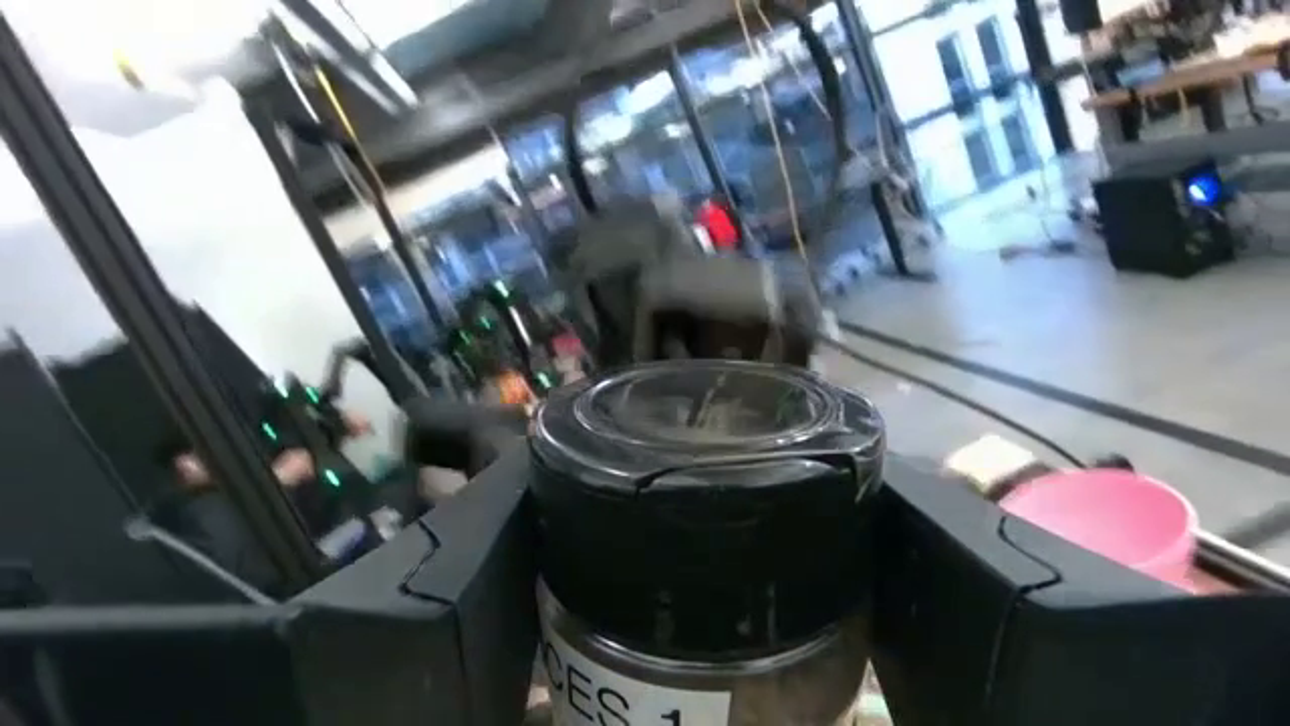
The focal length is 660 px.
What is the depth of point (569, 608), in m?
0.077
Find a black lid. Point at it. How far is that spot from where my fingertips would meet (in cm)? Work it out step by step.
Where the fingertips would meet: pixel (704, 473), depth ≈ 10.9 cm
Black lid: pixel (710, 456), depth ≈ 7.0 cm
Ahead = object depth - fingertip depth = 7.0 - 10.9 = -3.9 cm
Right of the fingertips ≈ -0.3 cm
Down from the fingertips ≈ -0.8 cm
Straight-line distance = √(ahead² + right² + down²) = √((-3.9)² + (-0.3)² + (-0.8)²) = 4.0 cm
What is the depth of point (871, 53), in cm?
457.8
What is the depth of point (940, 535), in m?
0.076
